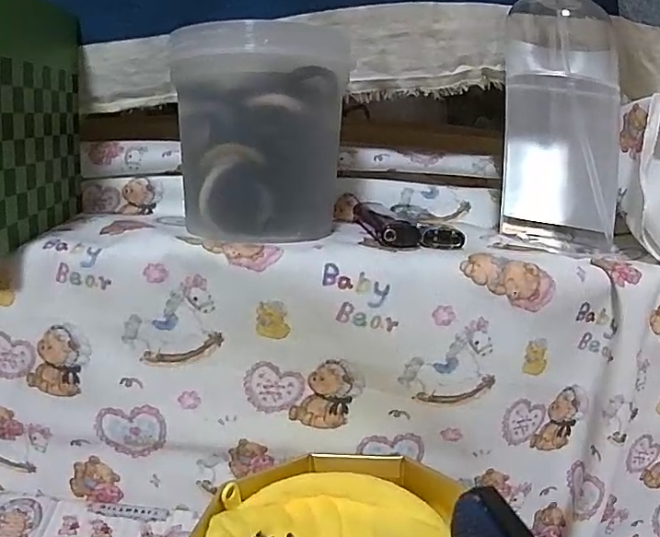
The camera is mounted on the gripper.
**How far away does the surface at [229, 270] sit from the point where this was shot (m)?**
Close to 0.248 metres.

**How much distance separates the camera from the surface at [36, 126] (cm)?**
I'd estimate 25.6 centimetres.

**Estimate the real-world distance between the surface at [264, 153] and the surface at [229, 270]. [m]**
It's about 0.058 metres.

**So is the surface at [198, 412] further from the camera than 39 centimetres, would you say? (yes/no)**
no

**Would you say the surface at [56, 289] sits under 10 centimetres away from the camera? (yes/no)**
no

